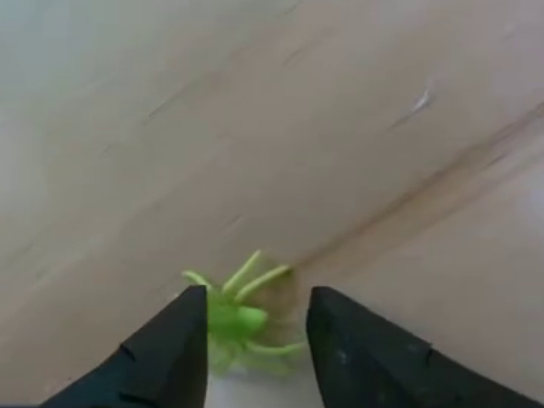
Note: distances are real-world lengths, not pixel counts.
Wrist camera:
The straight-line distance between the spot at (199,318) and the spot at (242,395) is 3.7 cm.
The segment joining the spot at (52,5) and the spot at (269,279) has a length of 8.8 cm.
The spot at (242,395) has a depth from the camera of 11.3 cm.
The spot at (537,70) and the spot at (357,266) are 4.9 cm apart.
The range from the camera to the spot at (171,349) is 7.2 cm.
